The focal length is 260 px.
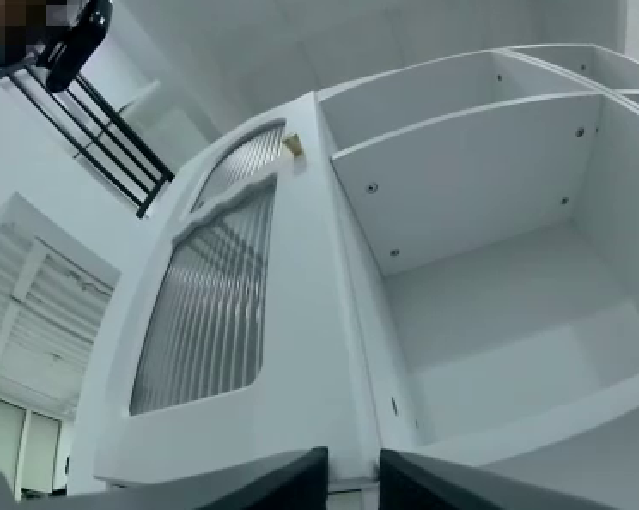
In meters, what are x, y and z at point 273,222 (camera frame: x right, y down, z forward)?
(-0.041, -0.030, 0.242)

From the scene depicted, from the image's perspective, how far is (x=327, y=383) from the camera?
0.406 ft

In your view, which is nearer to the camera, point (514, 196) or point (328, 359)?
point (328, 359)

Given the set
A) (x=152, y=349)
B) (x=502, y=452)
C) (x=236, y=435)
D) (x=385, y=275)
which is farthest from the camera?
(x=385, y=275)

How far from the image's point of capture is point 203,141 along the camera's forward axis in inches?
149.23

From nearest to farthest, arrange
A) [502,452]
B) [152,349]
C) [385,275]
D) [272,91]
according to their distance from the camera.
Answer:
[502,452] → [152,349] → [385,275] → [272,91]

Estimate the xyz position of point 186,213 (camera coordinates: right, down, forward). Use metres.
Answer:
(-0.214, -0.073, 0.415)

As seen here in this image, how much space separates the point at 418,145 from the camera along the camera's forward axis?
0.307 metres

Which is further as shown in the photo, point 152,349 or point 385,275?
point 385,275

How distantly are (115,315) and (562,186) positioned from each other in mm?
1620

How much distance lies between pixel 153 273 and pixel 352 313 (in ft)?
0.987

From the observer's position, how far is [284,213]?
24.5 cm

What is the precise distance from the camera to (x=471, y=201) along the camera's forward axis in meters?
0.361

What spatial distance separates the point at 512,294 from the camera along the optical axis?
0.342 metres

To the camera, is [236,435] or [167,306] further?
[167,306]

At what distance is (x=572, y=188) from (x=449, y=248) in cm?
24.6

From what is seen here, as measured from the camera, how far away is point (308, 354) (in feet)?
0.451

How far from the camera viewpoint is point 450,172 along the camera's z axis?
32.9cm

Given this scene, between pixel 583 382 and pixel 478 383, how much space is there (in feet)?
0.496

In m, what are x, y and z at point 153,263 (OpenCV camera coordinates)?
(-0.235, 0.003, 0.348)

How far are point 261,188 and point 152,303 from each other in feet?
0.625

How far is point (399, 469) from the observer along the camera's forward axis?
0.066 metres

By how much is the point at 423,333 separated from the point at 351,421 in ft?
0.987
